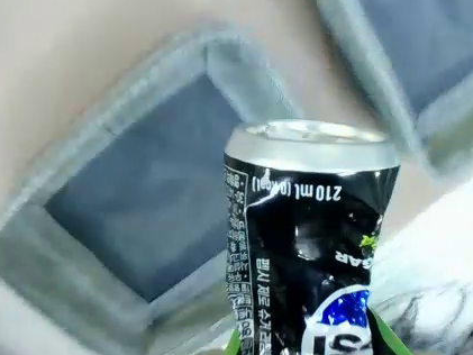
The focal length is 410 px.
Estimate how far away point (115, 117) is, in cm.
32.2
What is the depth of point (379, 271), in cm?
69.4
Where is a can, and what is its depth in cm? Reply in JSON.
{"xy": [310, 183], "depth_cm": 10.2}
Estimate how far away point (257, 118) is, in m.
0.358
